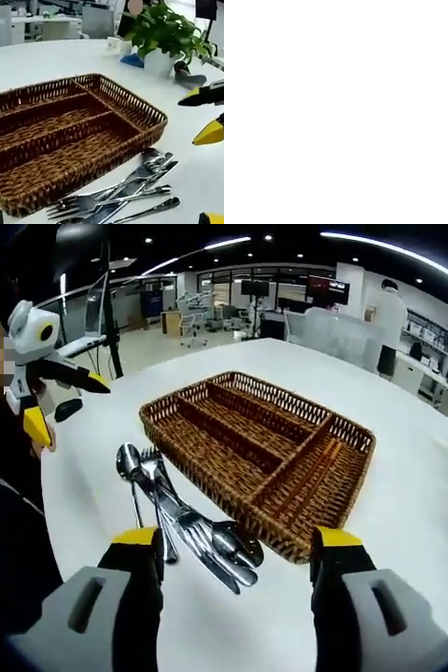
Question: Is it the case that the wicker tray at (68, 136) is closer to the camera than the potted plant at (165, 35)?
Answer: Yep

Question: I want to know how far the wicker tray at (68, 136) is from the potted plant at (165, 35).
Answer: Approximately 22.4 inches

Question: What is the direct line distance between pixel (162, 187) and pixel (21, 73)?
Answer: Approximately 21.5 inches

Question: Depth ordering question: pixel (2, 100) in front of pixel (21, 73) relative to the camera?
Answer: Yep

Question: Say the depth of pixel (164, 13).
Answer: Approximately 26.6 inches

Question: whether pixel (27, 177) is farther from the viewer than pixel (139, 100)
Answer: Nope

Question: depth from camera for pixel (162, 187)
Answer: Approximately 10.6 inches

